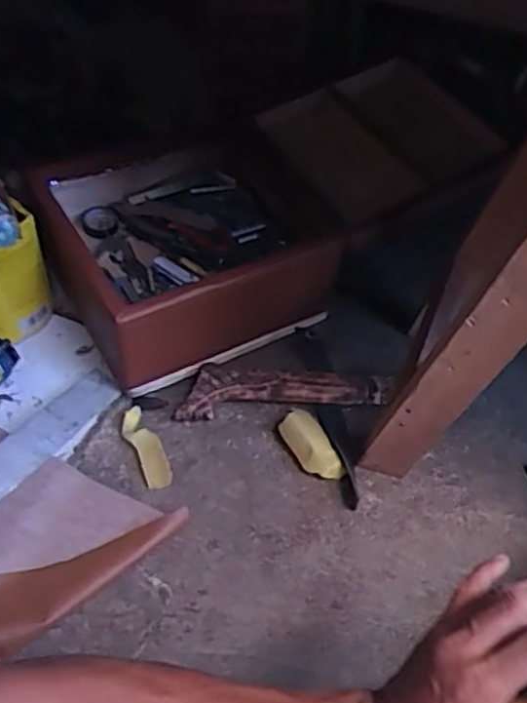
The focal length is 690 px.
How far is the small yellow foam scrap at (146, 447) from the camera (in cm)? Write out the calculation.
Edges: (127, 409), (166, 487)
Real size ~ 10.0 cm
Size in pixels = sqrt((166 - 127)**2 + (487 - 409)**2) = 87 px
Distance from the camera = focal length * real size / size in pixels = 690 * 10.0 / 87 = 79.3 cm
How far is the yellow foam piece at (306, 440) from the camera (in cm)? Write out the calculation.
Edges: (289, 412), (336, 480)
Real size ~ 9.5 cm
Size in pixels = sqrt((336 - 289)**2 + (480 - 412)**2) = 83 px
Distance from the camera = focal length * real size / size in pixels = 690 * 9.5 / 83 = 79.0 cm
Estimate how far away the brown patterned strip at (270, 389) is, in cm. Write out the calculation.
Edges: (184, 399), (393, 382)
Real size ~ 25.5 cm
Size in pixels = sqrt((393 - 184)**2 + (399 - 382)**2) = 210 px
Distance from the camera = focal length * real size / size in pixels = 690 * 25.5 / 210 = 83.8 cm
